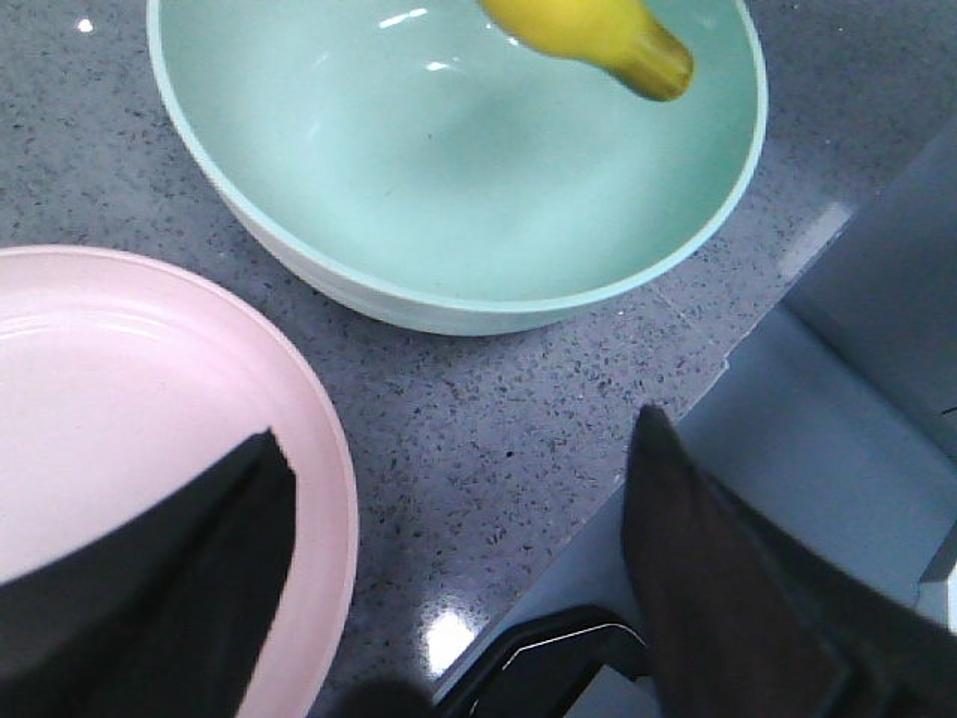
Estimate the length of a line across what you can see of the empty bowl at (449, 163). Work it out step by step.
Real size ≈ 15.9 cm
Edge pixels: (201, 168), (755, 168)
Size in the image = 755 − 201 = 554 px
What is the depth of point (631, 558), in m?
0.114
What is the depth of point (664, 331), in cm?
31.1
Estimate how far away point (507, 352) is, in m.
0.293
